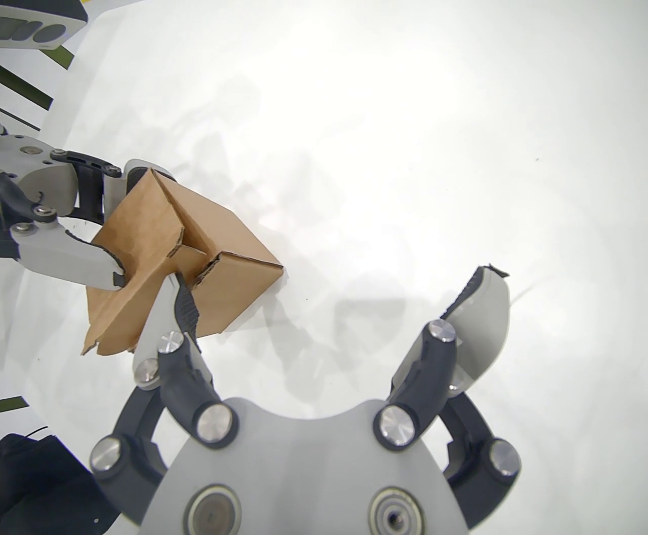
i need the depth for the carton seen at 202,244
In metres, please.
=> 0.127 metres.
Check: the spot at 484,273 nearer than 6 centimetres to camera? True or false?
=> False.
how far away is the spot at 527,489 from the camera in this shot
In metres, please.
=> 0.129 metres.
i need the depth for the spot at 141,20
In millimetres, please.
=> 313 millimetres.
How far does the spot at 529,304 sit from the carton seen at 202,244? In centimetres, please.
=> 20.1 centimetres.
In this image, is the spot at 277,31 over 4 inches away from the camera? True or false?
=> True.
